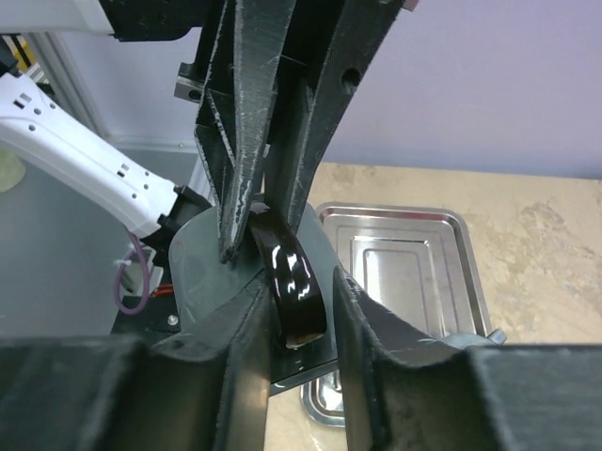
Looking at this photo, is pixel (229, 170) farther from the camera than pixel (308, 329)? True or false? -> True
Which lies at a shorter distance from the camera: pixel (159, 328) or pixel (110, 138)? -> Pixel (159, 328)
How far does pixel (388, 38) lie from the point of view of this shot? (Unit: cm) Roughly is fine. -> ~55 centimetres
